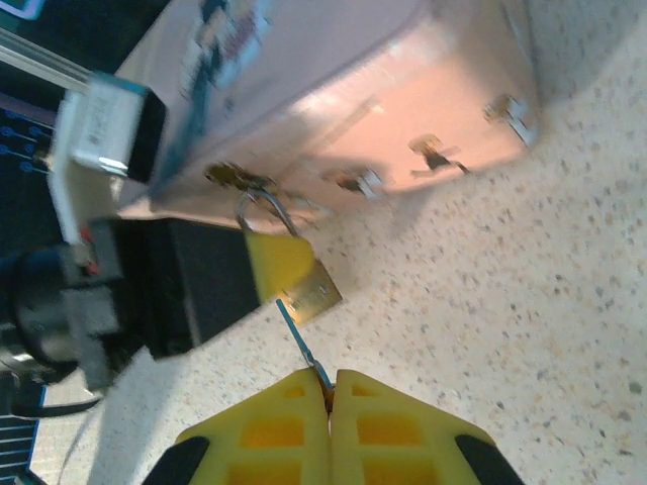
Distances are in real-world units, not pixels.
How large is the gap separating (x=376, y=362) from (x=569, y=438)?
0.090 m

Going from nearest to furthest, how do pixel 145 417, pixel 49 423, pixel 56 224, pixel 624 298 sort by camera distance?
pixel 624 298, pixel 145 417, pixel 49 423, pixel 56 224

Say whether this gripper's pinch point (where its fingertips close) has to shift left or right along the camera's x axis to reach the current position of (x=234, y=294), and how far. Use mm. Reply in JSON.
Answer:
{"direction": "left", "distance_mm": 42}

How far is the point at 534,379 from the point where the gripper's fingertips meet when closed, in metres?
0.102

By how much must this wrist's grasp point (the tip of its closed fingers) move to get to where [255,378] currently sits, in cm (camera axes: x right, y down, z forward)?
(-4.9, 5.6, 17.9)

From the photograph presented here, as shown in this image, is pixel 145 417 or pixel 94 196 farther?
pixel 145 417

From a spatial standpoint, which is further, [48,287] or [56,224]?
[56,224]

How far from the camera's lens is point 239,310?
178 mm

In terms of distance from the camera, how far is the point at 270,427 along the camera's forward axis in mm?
73

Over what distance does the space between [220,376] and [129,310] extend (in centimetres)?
15.9

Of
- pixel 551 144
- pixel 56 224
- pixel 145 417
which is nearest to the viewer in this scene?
pixel 551 144

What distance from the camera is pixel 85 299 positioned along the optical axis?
0.147 meters

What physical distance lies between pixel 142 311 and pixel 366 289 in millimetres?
114

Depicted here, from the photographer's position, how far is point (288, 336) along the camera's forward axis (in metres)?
0.257

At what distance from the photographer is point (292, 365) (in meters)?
0.249

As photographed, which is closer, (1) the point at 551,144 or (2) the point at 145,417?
(1) the point at 551,144

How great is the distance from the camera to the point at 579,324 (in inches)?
5.80

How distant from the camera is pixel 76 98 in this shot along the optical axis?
6.41 inches

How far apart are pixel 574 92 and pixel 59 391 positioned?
0.710 m

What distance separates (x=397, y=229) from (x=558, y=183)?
0.261 ft

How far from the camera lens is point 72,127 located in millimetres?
162

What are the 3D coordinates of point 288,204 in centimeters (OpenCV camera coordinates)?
(-2.0, -2.4, 22.2)

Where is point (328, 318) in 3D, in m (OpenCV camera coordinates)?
(0.002, 0.043, 0.237)

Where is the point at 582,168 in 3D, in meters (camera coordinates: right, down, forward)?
(0.104, -0.032, 0.158)

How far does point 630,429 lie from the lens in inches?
5.15

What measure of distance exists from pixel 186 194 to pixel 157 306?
61 millimetres

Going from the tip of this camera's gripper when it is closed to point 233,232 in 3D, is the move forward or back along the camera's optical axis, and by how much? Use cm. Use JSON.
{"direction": "forward", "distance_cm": 8.3}
